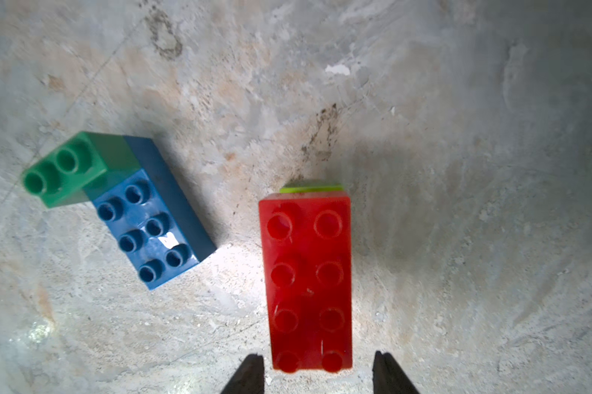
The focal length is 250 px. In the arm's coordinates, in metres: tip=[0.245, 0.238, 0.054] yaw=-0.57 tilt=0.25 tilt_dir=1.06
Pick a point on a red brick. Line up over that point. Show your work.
Red brick: at (307, 285)
Where the gripper would land: (313, 355)
Gap right in the image: about -0.001 m
Gap up in the image: about 0.028 m
Image right, in the arm's axes = (cos(yaw), sin(yaw)) = (cos(-0.57), sin(-0.57)) = (0.842, -0.540)
Image up, in the arm's axes = (-sin(yaw), cos(yaw)) = (0.540, 0.842)
Move = gap right * image right + gap up * image up = -0.001 * (0.842, -0.540) + 0.028 * (0.540, 0.842) = (0.014, 0.024) m
Goal = tip + move = (0.245, 0.238) + (0.014, 0.024) = (0.259, 0.262) m
Distance to move = sqrt(0.014^2 + 0.024^2) = 0.028 m
Already lined up (within 0.02 m)? 0.028 >= 0.02, so no
